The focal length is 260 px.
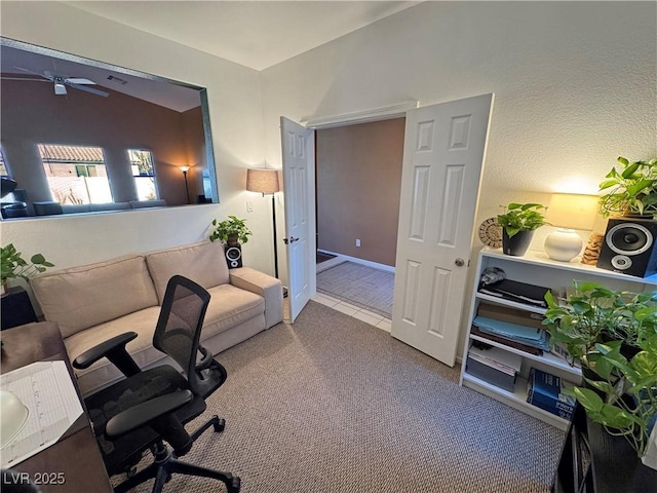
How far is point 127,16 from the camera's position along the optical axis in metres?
1.99

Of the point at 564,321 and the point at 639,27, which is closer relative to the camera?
the point at 564,321

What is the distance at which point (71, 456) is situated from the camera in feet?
2.43

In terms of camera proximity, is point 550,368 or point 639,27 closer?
point 639,27

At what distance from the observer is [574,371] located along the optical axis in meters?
1.57

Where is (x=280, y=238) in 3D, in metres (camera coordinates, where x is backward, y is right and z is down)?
(-3.39, -0.62, -0.10)

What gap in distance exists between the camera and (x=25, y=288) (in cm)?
188

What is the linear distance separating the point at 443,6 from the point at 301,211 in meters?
1.95

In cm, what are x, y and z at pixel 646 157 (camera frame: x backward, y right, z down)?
(-135, 163, -46)

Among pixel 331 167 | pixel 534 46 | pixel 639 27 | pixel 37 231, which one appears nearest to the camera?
pixel 639 27

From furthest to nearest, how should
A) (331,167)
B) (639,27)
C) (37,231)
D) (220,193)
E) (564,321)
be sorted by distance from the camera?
(331,167) > (220,193) > (37,231) > (639,27) > (564,321)

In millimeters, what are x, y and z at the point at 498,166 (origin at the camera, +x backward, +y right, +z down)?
(-1764, 1143, -535)

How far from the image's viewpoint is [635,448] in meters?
0.84

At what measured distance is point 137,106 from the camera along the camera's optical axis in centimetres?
229

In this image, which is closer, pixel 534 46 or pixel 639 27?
pixel 639 27

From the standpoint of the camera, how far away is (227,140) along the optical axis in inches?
112

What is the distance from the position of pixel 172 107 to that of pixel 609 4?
3134mm

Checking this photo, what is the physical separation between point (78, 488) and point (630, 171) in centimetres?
232

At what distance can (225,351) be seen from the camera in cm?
229

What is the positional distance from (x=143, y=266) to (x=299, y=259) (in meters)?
1.41

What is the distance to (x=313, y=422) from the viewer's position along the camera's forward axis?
5.48 ft

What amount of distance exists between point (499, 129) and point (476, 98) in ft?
0.84

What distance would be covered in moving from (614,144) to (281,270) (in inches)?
122
